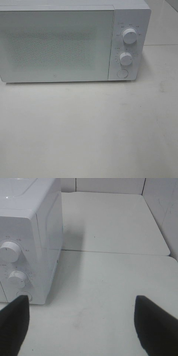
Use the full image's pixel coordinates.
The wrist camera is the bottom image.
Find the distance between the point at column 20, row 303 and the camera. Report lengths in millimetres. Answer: The camera is 101 millimetres from the point at column 20, row 303.
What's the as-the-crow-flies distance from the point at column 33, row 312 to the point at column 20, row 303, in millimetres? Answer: Somewhere around 384 millimetres.
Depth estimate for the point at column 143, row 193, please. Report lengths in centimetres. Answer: The point at column 143, row 193 sits about 102.9 centimetres away.
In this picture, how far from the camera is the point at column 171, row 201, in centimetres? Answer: Estimated at 69.6 centimetres.
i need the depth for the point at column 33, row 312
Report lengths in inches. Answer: Close to 18.1 inches.
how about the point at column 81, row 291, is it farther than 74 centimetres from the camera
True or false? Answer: false
